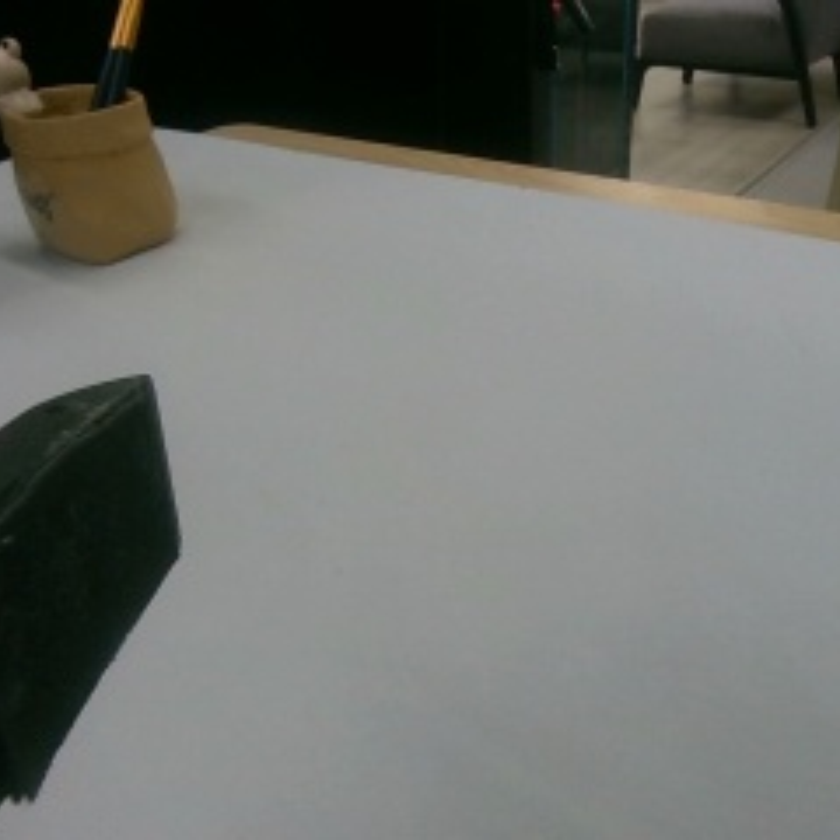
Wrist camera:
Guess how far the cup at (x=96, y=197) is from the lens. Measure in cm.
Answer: About 39.2 centimeters from the camera.
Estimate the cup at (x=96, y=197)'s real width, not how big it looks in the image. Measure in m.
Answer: About 0.074 meters across.
